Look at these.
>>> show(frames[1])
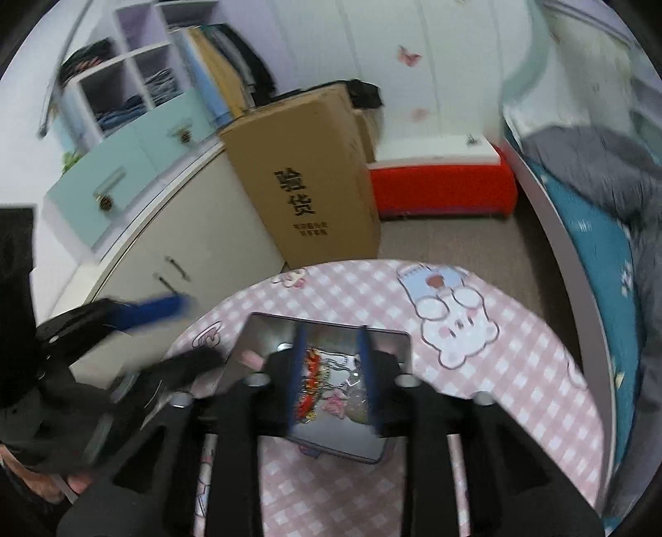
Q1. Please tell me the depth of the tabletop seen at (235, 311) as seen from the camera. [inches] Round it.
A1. Its depth is about 13 in.

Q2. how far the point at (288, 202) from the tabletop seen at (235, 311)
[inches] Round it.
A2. Estimated: 29 in.

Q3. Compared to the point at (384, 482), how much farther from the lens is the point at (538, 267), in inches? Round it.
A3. It's 30 in farther away.

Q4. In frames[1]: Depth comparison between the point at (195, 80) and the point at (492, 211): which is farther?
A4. Looks like the point at (492, 211).

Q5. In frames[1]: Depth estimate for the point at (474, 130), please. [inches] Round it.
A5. Its depth is about 44 in.

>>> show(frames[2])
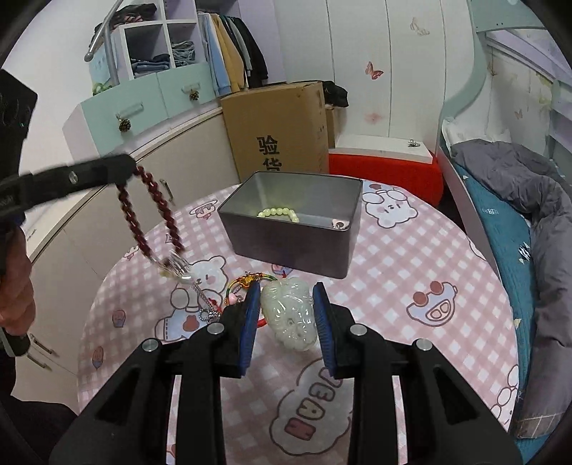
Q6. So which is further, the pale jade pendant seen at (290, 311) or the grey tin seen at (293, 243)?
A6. The farther one is the grey tin.

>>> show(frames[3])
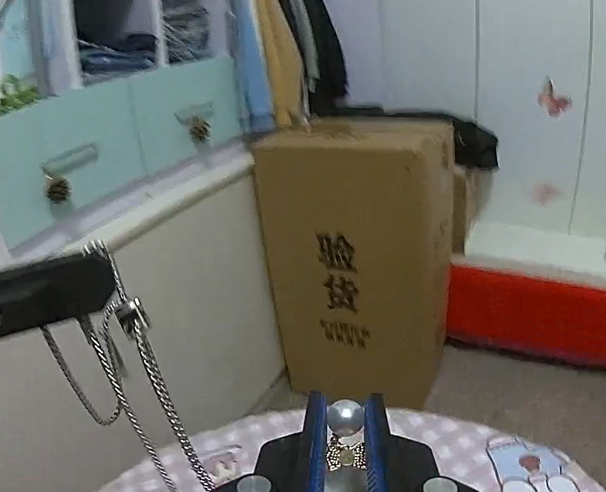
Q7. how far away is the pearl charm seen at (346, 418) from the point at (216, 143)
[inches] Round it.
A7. Around 42 in.

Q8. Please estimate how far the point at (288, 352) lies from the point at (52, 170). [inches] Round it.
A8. Around 35 in, point to point.

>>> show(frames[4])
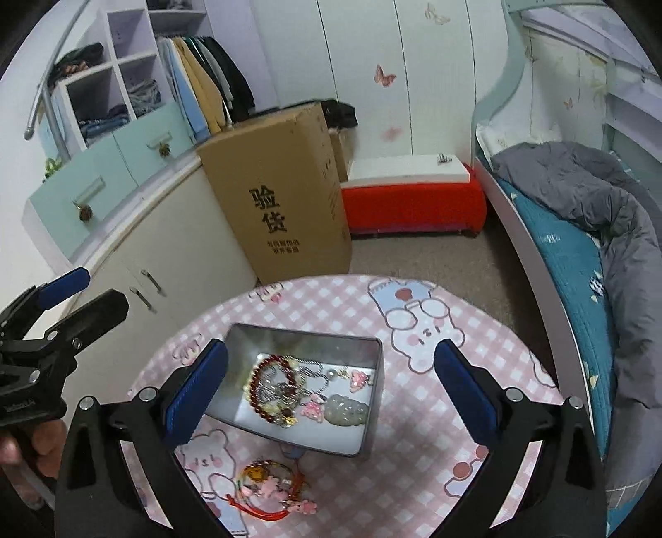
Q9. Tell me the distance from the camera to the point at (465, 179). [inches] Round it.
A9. Roughly 43 in from the viewpoint.

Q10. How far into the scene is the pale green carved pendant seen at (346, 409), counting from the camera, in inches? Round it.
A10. Approximately 8 in.

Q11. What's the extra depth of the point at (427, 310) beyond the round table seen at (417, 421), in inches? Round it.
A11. Roughly 3 in farther from the camera.

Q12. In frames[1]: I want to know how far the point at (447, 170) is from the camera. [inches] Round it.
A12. About 41 in from the camera.

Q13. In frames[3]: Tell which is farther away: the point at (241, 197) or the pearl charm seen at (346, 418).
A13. My answer is the point at (241, 197).

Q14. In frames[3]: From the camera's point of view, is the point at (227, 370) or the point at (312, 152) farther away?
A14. The farther one is the point at (227, 370).

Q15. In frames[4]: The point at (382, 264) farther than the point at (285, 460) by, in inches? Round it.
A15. Just about 44 in.

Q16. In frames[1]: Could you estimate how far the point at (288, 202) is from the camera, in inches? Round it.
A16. Maybe 39 in.

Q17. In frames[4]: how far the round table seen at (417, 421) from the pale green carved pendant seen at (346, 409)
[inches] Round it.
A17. Roughly 3 in.

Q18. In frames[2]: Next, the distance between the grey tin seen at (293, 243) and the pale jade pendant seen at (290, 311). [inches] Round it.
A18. 4 in or so.

